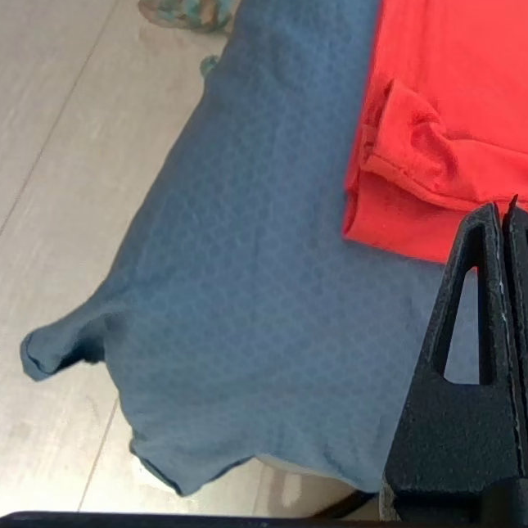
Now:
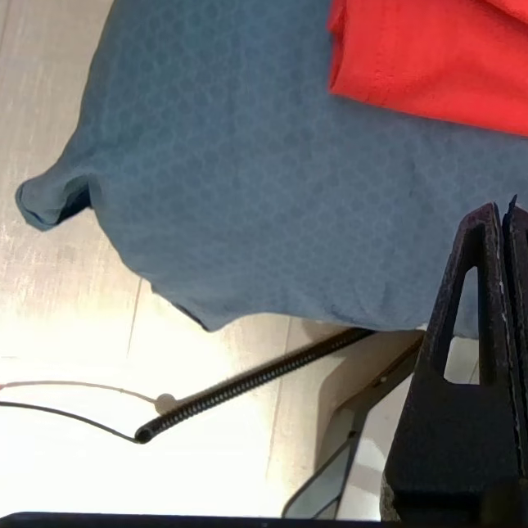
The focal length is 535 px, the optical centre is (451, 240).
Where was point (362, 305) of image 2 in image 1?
[355, 445]
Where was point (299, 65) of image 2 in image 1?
[317, 217]
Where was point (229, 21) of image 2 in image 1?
[262, 183]
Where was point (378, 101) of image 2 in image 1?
[383, 244]
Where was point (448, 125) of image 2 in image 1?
[440, 267]
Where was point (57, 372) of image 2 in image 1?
out of view
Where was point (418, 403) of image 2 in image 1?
on the gripper
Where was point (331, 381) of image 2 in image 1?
out of view
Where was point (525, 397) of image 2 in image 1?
on the gripper
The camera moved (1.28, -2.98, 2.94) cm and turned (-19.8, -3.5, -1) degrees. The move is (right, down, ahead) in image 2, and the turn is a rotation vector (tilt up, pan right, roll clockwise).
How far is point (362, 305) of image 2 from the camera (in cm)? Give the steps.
Match in image 1: (355, 445)
Lens distortion: small
Corrected for the turn = (355, 445) rotated by (19.8, 3.5, 1) degrees = (392, 249)
Parallax in y = 249 − 305 = -56 px
Pixels from centre = 249 − 240 = 9 px
Depth = (focal length × move down − pixels from centre × move ahead) / parallax = (535 × (-2.98) − 9 × 2.94) / (-56) = (-1594.3 − 26.46) / (-56) = -1620.76 / (-56) = 28.9 cm
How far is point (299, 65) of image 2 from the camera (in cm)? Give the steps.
Match in image 1: (317, 217)
Lens distortion: small
Corrected for the turn = (317, 217) rotated by (19.8, 3.5, 1) degrees = (345, 20)
Parallax in x = 345 − 299 = 46 px
Pixels from centre = 345 − 451 = -106 px
Depth = (focal length × move right − pixels from centre × move ahead) / parallax = (535 × 1.28 − (-106) × 2.94) / 46 = (684.8 − (-311.64)) / 46 = 996.44 / 46 = 21.7 cm
